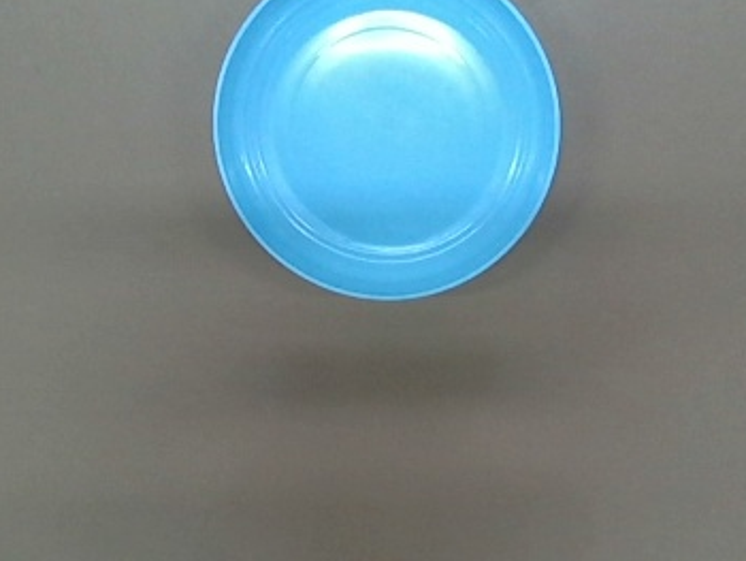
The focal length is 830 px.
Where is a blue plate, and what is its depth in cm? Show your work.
Position in the image: (388, 111)
Opposite edges: (263, 0), (509, 246)
Apparent size = sqrt((509 - 263)**2 + (246 - 0)**2) = 348 px
Real size ~ 19.7 cm
Depth = focal length * real size / apparent size = 830 * 19.7 / 348 = 47.0 cm
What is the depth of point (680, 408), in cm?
54.6
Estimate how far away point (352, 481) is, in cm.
55.9
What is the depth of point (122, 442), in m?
0.55
